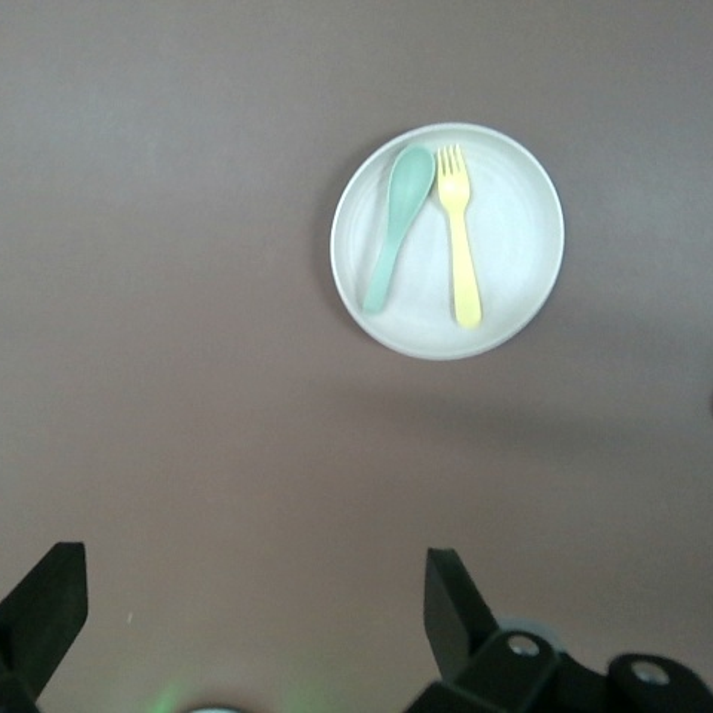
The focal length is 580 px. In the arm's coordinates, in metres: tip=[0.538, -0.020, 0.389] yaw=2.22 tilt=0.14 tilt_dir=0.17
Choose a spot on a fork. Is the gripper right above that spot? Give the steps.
Fork: pixel (452, 167)
Going straight down, the gripper lands at: (308, 340)
Gap right in the image ≈ 0.127 m
Gap up in the image ≈ 0.154 m
Image right, in the arm's axes = (cos(yaw), sin(yaw)) = (cos(2.22), sin(2.22)) = (-0.605, 0.797)
Image up, in the arm's axes = (-sin(yaw), cos(yaw)) = (-0.797, -0.605)
Move = gap right · image right + gap up · image up = 0.127 · (-0.605, 0.797) + 0.154 · (-0.797, -0.605) = (-0.200, 0.008) m
Goal = tip + move = (0.538, -0.020) + (-0.200, 0.008) = (0.338, -0.012) m
Distance to move = √((-0.200)² + 0.008²) = 0.200 m
Lined up (within 0.02 m)? 0.200 ≥ 0.02, so no
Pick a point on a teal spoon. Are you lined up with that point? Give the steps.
Teal spoon: pixel (415, 167)
Going straight down, the gripper lands at: (308, 340)
Gap right in the image ≈ 0.094 m
Gap up in the image ≈ 0.153 m
Image right, in the arm's axes = (cos(yaw), sin(yaw)) = (cos(2.22), sin(2.22)) = (-0.605, 0.797)
Image up, in the arm's axes = (-sin(yaw), cos(yaw)) = (-0.797, -0.605)
Move = gap right · image right + gap up · image up = 0.094 · (-0.605, 0.797) + 0.153 · (-0.797, -0.605) = (-0.179, -0.018) m
Goal = tip + move = (0.538, -0.020) + (-0.179, -0.018) = (0.359, -0.038) m
Distance to move = √((-0.179)² + (-0.018)²) = 0.180 m
Lined up (within 0.02 m)? 0.180 ≥ 0.02, so no
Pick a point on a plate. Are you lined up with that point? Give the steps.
Plate: pixel (514, 214)
Going straight down, the gripper lands at: (308, 340)
Gap right in the image ≈ 0.184 m
Gap up in the image ≈ 0.112 m
Image right, in the arm's axes = (cos(yaw), sin(yaw)) = (cos(2.22), sin(2.22)) = (-0.605, 0.797)
Image up, in the arm's axes = (-sin(yaw), cos(yaw)) = (-0.797, -0.605)
Move = gap right · image right + gap up · image up = 0.184 · (-0.605, 0.797) + 0.112 · (-0.797, -0.605) = (-0.201, 0.079) m
Goal = tip + move = (0.538, -0.020) + (-0.201, 0.079) = (0.337, 0.059) m
Distance to move = √((-0.201)² + 0.079²) = 0.216 m
Lined up (within 0.02 m)? 0.216 ≥ 0.02, so no
